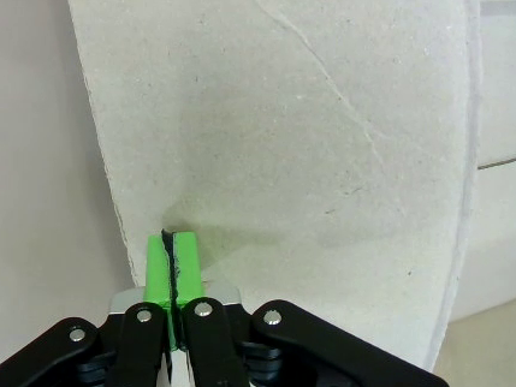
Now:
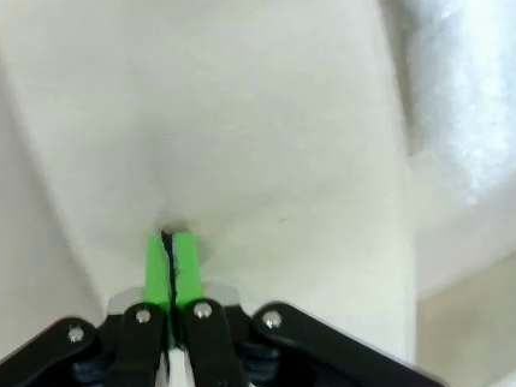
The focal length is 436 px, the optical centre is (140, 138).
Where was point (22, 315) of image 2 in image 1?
[5, 278]
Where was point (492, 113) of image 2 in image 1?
out of view
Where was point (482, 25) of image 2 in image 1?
out of view
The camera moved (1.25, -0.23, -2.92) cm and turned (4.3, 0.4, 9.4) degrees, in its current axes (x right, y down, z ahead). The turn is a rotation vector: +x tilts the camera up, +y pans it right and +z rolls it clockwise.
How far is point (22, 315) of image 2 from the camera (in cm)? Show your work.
Match in image 1: (5, 278)
Lens distortion: too large to triangulate
Depth ≈ 28.3 cm
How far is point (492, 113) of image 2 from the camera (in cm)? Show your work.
Match in image 1: out of view, so can't triangulate
Depth ≈ 21.9 cm
